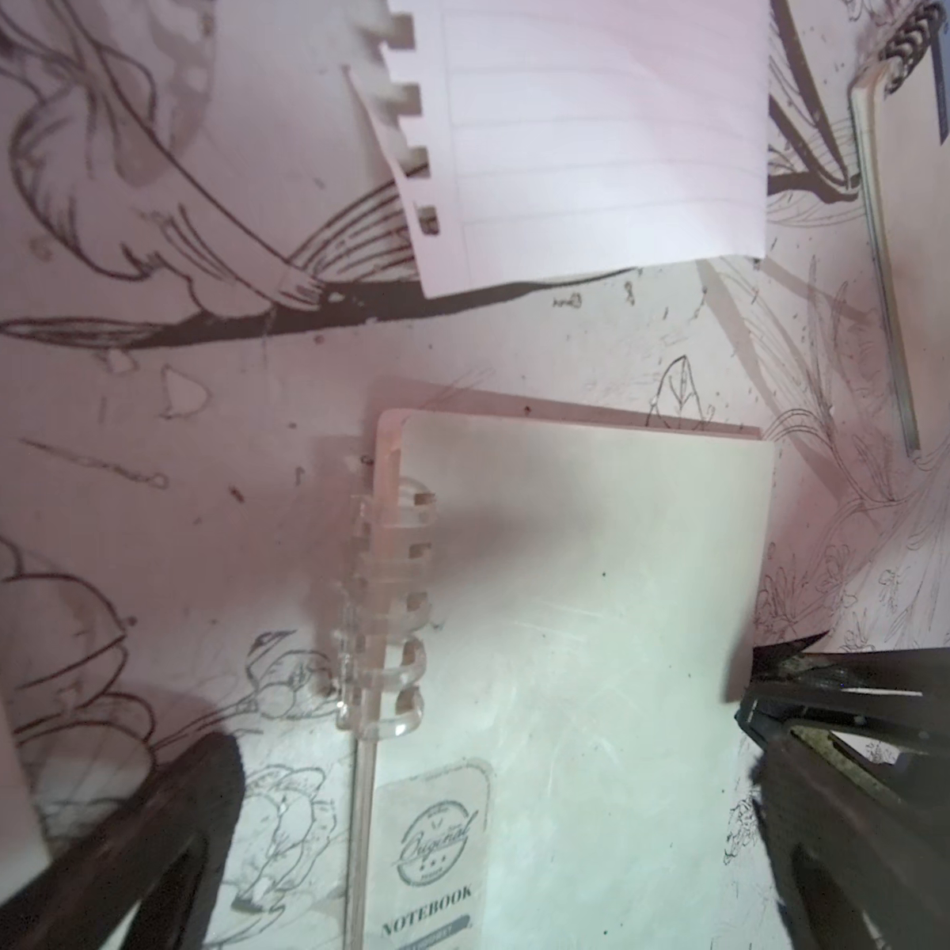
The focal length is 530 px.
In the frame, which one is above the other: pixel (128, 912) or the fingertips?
The fingertips appear above pixel (128, 912) in the frame.

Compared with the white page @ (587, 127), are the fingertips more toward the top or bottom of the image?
The fingertips are closer to the bottom edge than the white page @ (587, 127).

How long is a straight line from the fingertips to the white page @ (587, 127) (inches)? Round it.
About 5 in straight-line.

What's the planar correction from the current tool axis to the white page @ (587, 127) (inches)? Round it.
Move 1 in right and 4 in up.

